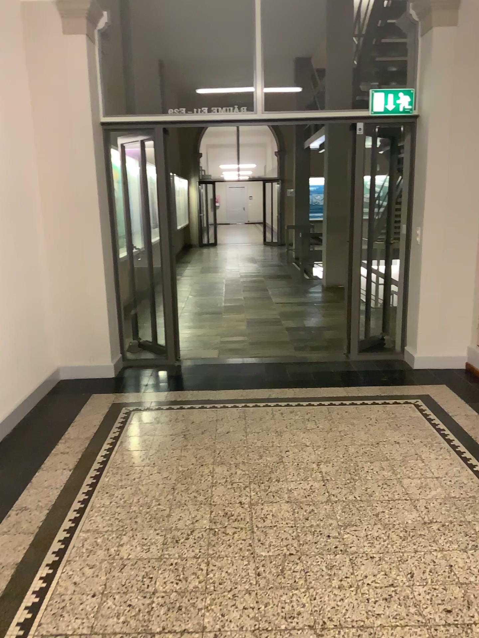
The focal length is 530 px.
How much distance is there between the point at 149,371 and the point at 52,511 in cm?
202

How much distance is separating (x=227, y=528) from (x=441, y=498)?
1.09 metres

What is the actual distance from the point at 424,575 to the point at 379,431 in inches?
53.2

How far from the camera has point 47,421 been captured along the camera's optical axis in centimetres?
370

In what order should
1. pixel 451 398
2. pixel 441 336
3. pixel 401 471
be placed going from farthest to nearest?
pixel 441 336, pixel 451 398, pixel 401 471

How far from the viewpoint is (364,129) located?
14.9 ft

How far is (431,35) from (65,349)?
4.00 metres

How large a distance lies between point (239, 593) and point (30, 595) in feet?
2.66

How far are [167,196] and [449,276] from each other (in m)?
2.55

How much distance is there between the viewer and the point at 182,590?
6.80 feet

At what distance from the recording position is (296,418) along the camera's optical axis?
145 inches

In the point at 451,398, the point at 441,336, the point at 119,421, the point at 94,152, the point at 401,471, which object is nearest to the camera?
the point at 401,471

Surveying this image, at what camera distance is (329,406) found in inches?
153

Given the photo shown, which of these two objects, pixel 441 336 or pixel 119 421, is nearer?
pixel 119 421

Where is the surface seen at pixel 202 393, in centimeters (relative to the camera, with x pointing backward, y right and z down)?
(-420, -29, 65)

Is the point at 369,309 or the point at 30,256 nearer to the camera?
the point at 30,256

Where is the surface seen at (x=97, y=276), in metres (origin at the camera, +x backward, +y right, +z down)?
(-4.43, -1.18, -0.30)

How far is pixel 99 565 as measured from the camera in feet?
7.29

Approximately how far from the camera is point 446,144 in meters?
4.23

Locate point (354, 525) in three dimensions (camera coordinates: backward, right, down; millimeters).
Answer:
(-2459, 536, 991)

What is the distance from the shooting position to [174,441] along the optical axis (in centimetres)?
336

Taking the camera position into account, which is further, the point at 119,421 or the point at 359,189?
the point at 359,189

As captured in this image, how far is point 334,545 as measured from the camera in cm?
232
